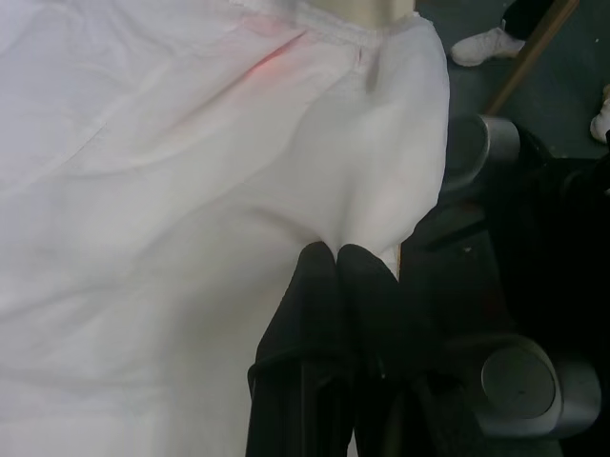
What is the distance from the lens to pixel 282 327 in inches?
2.54

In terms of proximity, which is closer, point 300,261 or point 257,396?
point 257,396

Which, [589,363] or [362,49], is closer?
[362,49]

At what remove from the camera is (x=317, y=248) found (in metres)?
0.09

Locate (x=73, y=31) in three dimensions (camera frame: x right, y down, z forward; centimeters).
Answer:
(-12.9, -11.2, 20.8)

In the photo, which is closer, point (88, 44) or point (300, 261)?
point (300, 261)

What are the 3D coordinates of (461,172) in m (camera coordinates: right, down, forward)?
(0.168, -0.063, 0.404)

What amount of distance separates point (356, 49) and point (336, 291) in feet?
0.48

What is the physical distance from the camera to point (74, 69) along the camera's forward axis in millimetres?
200

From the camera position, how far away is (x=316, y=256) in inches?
3.32

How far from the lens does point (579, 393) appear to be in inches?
11.39

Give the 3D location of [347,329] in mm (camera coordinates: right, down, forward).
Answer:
(7, 17, 64)

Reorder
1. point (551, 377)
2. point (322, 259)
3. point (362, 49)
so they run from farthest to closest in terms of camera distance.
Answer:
point (551, 377) → point (362, 49) → point (322, 259)

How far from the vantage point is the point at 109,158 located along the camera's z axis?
0.18m

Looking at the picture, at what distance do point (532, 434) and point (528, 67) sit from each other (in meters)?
0.71

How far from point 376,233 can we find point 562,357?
30.0cm

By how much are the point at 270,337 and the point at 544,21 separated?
2.951 feet

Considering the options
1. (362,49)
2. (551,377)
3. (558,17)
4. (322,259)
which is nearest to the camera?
(322,259)

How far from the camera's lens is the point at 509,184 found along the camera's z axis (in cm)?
39.2

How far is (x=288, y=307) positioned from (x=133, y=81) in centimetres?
18.0

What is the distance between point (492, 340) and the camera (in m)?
0.34

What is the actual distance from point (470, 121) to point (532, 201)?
11.1cm

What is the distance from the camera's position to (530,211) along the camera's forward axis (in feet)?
1.20
